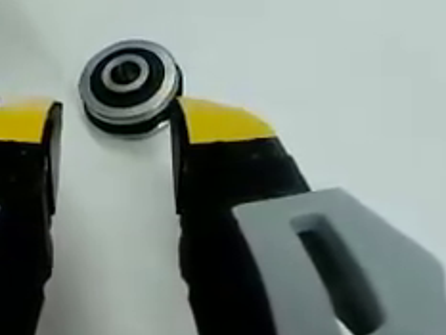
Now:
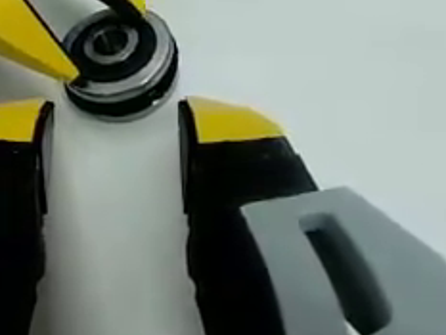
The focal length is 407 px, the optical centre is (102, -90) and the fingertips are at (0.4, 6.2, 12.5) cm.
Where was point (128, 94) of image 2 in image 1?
[140, 118]
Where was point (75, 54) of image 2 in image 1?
[94, 82]
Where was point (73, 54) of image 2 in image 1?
[92, 82]
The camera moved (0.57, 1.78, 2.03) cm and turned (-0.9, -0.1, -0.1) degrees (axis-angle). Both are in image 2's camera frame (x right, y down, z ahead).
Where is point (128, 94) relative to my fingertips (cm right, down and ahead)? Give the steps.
Match in image 1: (140, 118)
Lens distortion: too large to triangulate
Depth by eye ≈ 12.0 cm
Right of the camera ≈ 0.8 cm
Down from the camera ≈ 5.9 cm
Offset = (right, down, depth) − fingertips = (0.8, 5.9, 12.0) − (0.4, 6.2, 12.5) = (0.4, -0.3, -0.5) cm
If I closed now, would that point be between the fingertips? yes
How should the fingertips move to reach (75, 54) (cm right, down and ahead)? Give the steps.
Match in image 1: (94, 82)
Lens distortion: too large to triangulate
Depth by eye ≈ 13.6 cm
Right of the camera ≈ -0.9 cm
Down from the camera ≈ 5.0 cm
Offset = (right, down, depth) − fingertips = (-0.9, 5.0, 13.6) − (0.4, 6.2, 12.5) = (-1.3, -1.2, 1.1) cm
If I closed now, would that point be between the fingertips? maybe
